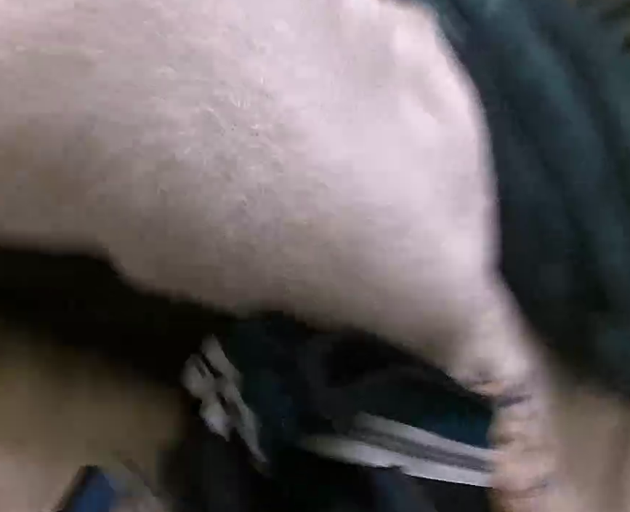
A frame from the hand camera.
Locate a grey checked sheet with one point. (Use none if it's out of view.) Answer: none
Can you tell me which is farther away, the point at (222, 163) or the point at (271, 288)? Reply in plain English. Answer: In this photo, of the point at (222, 163) and the point at (271, 288), the more distant one is the point at (271, 288).
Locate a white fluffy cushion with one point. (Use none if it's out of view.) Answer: (165, 112)
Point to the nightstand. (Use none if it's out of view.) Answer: none
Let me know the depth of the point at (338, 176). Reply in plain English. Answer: Relative to the camera, the point at (338, 176) sits at a depth of 149 millimeters.
